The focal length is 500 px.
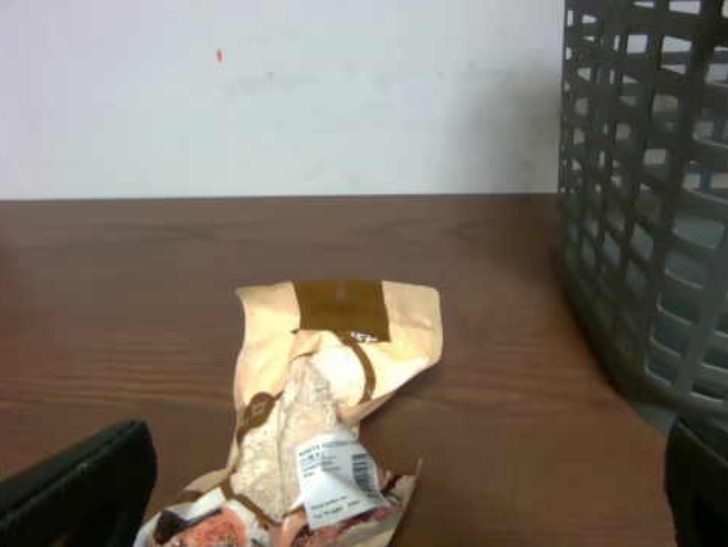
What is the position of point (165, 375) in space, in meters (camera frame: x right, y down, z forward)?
(-0.143, 0.073, 0.364)

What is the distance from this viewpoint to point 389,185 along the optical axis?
2.026 feet

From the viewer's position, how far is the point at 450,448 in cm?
29.4

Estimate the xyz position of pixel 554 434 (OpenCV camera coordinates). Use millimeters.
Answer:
(117, 99, 298)

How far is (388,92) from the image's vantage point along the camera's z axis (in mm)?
559

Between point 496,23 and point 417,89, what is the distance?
106mm

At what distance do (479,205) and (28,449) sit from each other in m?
0.48

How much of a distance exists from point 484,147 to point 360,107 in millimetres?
152

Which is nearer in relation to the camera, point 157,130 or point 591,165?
point 591,165

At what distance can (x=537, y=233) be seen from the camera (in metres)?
0.52

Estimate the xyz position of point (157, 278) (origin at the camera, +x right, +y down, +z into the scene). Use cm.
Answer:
(-19.5, 0.5, 48.0)

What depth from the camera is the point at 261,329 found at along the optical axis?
0.36 meters

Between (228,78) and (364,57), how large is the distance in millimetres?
157

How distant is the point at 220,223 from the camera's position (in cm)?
57.6

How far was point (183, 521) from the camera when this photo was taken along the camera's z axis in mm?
243

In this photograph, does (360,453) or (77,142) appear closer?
(360,453)

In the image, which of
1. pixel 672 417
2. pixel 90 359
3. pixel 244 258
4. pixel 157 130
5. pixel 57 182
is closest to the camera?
pixel 672 417

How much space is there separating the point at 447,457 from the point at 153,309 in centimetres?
28.5

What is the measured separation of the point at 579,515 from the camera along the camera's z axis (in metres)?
0.25

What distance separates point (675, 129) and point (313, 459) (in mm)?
225

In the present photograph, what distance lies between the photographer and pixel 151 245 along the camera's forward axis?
0.54 m

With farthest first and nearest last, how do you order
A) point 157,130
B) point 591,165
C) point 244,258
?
point 157,130, point 244,258, point 591,165

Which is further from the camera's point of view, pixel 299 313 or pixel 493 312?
pixel 493 312
